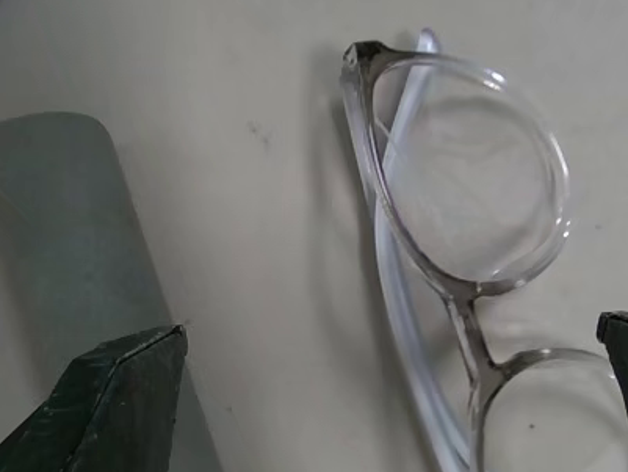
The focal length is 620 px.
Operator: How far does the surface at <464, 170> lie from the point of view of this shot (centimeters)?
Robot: Around 14.4cm
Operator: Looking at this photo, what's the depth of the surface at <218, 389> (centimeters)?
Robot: Around 14.8cm
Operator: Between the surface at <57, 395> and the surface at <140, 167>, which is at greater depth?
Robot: The surface at <140, 167>
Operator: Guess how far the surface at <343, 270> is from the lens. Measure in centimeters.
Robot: Around 14.6cm
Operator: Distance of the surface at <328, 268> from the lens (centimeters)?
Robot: Around 14.7cm
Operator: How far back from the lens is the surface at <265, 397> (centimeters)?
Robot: Around 14.7cm
